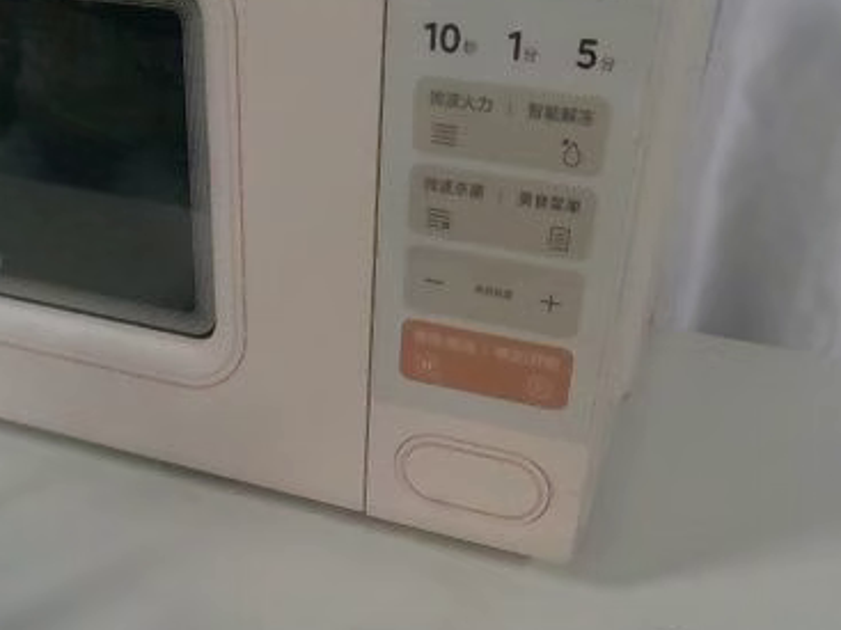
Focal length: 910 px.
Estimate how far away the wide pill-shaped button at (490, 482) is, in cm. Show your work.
True span ≈ 5.7 cm
Edges: (397, 459), (550, 498)
Apparent span = √((550 − 397)² + (498 − 459)²) = 158 px
Distance from the camera = focal length × true span / apparent span = 910 × 5.7 / 158 = 32.8 cm
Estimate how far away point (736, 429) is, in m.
0.450
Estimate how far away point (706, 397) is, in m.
0.477
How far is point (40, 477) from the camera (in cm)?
37.2
